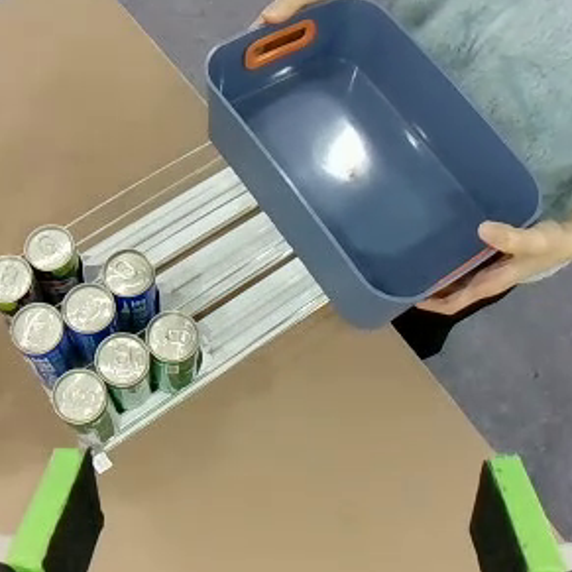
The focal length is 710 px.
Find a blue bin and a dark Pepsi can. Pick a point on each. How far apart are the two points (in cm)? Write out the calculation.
Blue bin: pixel (350, 138), depth ≈ 70.9 cm
Dark Pepsi can: pixel (128, 274), depth ≈ 68.0 cm
Gap across the image ≈ 25.9 cm
Depth gap = 70.9 − 68.0 = 2.9 cm
Distance = √(gap across the image² + depth gap²) = √(25.9² + 2.9²) = 26.1 cm
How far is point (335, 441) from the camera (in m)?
0.779
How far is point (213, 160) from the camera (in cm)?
90.2
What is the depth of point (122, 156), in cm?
89.2
